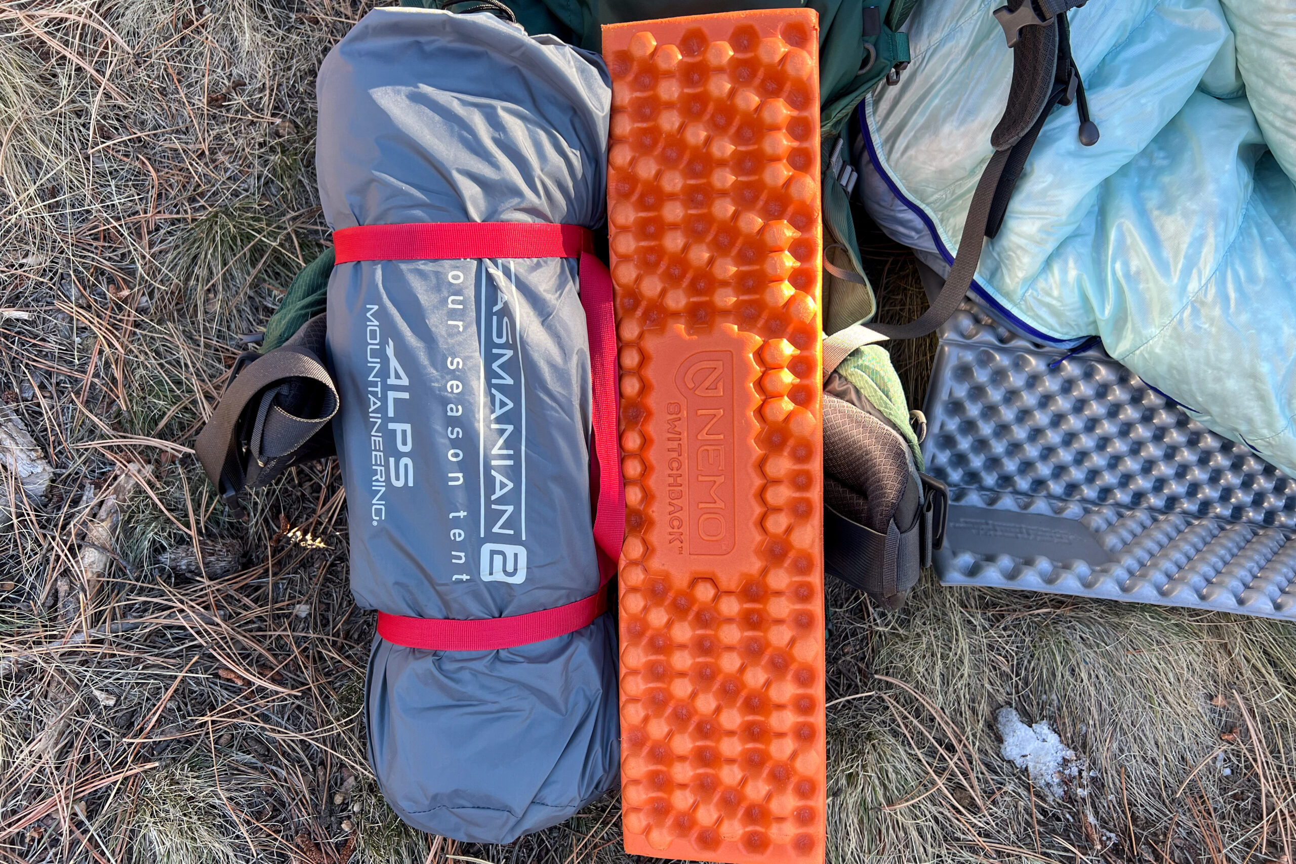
Compare the gray stuff sack seen at (472, 416) with the patch of snow seen at (1037, 751) and say which is bigger.
Answer: Looks like the gray stuff sack.
Ignore everything else; how wide is the gray stuff sack seen at (472, 416)? A rough figure will do.
Answer: Around 154mm, I'd say.
which is nearer, the patch of snow seen at (1037, 751) or the brown webbing strap seen at (270, 415)
Answer: The brown webbing strap sits closer.
Does the black plastic buckle seen at (936, 508) or the gray stuff sack seen at (472, 416) sit farther from the camera?
Answer: Looks like the black plastic buckle.
